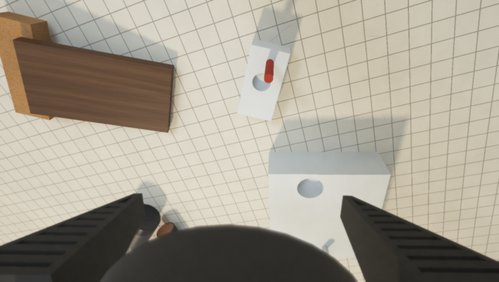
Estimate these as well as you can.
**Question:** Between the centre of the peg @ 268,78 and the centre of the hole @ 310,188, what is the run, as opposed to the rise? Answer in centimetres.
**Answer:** 16.1 cm

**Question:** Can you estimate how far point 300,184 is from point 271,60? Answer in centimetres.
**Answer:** 16.7 cm

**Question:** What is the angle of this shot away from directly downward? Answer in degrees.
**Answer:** 32 degrees

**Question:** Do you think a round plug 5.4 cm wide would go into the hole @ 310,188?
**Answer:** no

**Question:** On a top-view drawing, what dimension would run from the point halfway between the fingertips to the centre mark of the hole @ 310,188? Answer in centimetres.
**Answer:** 13.8 cm

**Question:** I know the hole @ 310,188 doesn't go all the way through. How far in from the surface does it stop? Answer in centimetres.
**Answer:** 1.5 cm

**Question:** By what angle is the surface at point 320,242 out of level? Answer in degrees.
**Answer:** 0 degrees

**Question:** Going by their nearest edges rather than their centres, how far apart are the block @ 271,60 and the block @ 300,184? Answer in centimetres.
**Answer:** 6.2 cm

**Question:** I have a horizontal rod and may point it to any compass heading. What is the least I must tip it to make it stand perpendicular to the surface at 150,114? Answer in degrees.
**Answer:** 81 degrees

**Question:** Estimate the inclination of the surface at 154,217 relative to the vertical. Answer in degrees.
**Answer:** 0 degrees

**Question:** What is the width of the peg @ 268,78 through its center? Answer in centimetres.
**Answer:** 0.8 cm

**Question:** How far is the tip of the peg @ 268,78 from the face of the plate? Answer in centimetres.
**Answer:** 5.1 cm

